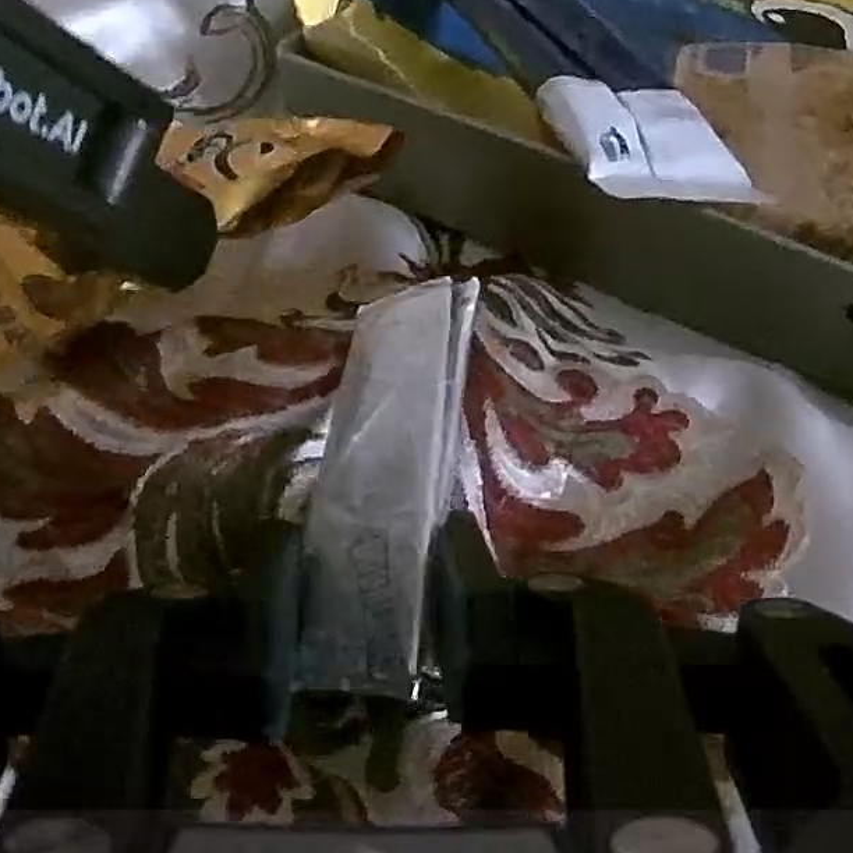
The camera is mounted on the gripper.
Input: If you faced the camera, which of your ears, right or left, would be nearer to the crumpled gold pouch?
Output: right
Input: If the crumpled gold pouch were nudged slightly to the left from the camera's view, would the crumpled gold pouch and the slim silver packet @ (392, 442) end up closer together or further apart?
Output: further apart
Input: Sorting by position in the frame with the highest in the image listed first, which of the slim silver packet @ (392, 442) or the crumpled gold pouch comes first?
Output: the crumpled gold pouch
